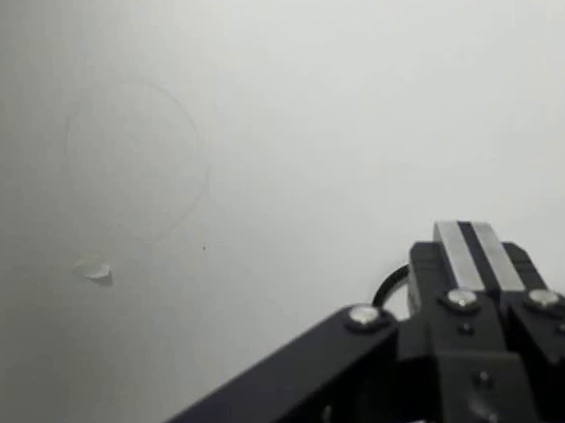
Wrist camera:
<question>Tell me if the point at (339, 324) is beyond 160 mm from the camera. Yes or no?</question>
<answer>No.</answer>
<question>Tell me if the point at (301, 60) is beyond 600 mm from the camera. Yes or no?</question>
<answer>No.</answer>
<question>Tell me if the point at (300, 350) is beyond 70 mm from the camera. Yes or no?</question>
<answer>Yes.</answer>
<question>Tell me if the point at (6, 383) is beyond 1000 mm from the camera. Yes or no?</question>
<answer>No.</answer>
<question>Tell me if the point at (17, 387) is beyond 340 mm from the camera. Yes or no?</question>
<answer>Yes.</answer>
